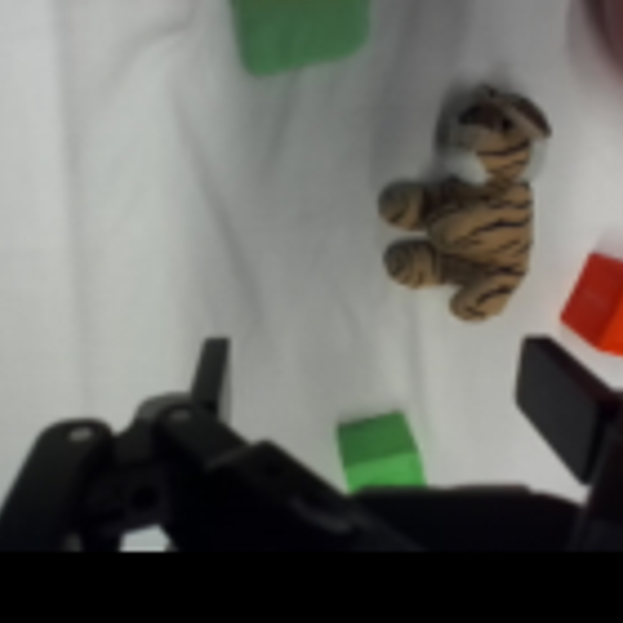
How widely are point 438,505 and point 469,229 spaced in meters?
0.265

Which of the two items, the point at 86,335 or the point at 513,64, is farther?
the point at 86,335

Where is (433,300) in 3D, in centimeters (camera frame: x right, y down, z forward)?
(9.2, -0.9, 41.3)

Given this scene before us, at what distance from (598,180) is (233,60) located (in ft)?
0.874

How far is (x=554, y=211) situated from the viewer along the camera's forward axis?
1.289 ft

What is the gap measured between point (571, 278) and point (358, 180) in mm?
180

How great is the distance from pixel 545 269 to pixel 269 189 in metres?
0.213

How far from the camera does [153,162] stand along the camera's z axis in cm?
35.8

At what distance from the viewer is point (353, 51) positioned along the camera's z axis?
341 millimetres

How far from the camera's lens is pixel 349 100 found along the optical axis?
13.88 inches

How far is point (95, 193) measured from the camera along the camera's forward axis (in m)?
0.364

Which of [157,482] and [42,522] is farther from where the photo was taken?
[157,482]

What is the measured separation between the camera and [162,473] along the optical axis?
0.102m

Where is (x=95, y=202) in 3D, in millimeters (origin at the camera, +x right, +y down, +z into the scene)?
(-152, -77, 366)

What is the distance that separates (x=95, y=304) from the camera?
1.297ft

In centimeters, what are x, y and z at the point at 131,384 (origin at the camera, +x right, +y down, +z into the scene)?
(-14.3, 5.8, 42.4)

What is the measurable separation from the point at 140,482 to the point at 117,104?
31.0 cm

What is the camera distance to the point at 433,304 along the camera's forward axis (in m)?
0.414

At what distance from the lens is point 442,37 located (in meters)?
0.342

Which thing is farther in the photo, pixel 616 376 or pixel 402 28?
pixel 616 376

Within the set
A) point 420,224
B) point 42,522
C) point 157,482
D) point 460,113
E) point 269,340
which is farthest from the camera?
point 269,340

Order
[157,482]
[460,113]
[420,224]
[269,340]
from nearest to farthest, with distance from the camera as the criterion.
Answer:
[157,482]
[460,113]
[420,224]
[269,340]

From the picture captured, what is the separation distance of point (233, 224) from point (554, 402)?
0.282 metres
